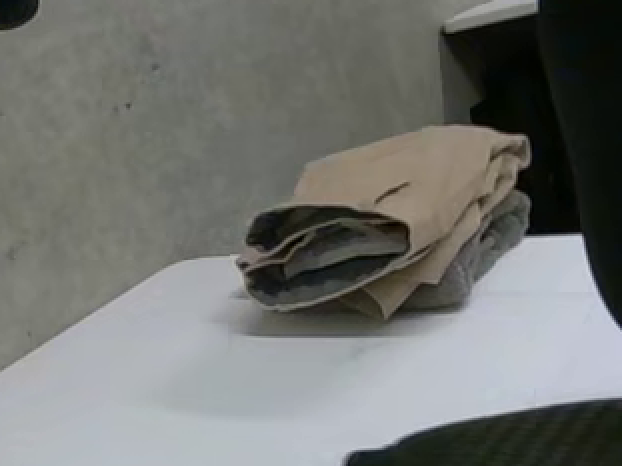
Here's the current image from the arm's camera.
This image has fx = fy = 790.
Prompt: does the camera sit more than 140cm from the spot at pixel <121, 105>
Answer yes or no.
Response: No.

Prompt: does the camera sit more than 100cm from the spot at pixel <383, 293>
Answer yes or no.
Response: No.

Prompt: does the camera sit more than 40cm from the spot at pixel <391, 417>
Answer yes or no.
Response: Yes.

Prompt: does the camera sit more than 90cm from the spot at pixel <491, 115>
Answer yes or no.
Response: Yes.

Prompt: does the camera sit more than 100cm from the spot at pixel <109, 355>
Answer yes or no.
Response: No.

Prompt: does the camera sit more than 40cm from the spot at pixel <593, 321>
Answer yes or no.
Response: Yes.

